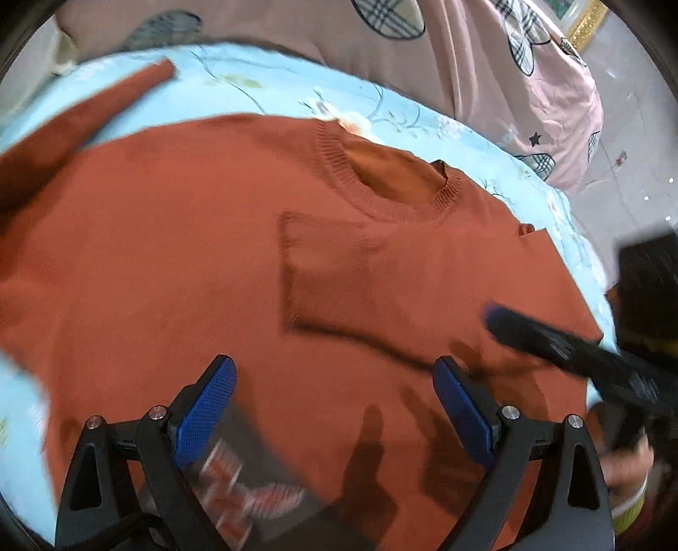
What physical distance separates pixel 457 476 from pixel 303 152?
276mm

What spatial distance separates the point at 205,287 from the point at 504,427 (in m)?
0.15

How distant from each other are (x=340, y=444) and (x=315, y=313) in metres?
0.07

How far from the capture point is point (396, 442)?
0.420ft

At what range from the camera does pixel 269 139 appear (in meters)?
0.19

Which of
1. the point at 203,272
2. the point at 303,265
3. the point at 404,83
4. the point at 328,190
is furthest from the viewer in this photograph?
the point at 404,83

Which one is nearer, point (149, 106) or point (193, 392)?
point (193, 392)

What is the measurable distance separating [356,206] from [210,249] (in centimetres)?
12.3

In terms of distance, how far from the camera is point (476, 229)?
0.26 m

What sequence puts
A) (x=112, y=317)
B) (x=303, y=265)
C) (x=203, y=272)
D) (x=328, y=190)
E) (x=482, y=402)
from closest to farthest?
(x=482, y=402), (x=112, y=317), (x=203, y=272), (x=303, y=265), (x=328, y=190)

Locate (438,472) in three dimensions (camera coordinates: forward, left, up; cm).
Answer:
(12.4, -6.7, -12.0)

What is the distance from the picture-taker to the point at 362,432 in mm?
125

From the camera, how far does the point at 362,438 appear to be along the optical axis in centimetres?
12.3

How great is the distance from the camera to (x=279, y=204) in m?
0.17

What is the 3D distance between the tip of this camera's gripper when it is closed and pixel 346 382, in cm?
2.1

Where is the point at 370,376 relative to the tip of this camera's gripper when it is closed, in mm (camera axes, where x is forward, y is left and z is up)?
(12, -22, -18)

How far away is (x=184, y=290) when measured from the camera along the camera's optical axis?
0.398 ft

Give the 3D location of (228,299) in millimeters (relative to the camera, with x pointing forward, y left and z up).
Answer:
(130, 56, -8)

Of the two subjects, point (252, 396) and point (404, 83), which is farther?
point (404, 83)

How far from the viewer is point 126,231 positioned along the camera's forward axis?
117mm

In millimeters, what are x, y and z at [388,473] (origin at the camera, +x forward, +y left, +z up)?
(117, -31, -107)

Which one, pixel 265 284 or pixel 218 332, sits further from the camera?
pixel 265 284

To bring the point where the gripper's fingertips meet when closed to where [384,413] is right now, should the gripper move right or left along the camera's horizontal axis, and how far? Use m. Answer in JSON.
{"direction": "right", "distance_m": 0.030}

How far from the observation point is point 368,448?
12.1 centimetres

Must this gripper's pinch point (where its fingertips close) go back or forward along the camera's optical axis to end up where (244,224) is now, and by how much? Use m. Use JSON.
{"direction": "forward", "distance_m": 0.023}

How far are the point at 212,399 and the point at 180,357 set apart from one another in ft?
0.12
